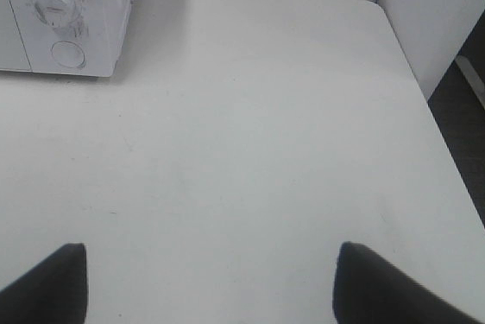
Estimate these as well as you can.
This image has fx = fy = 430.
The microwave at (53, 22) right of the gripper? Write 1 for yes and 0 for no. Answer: 0
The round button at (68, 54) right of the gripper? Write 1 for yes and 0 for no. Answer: 0
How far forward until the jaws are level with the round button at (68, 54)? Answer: 39.4 centimetres
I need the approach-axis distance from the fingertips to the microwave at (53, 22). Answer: 35.7 centimetres
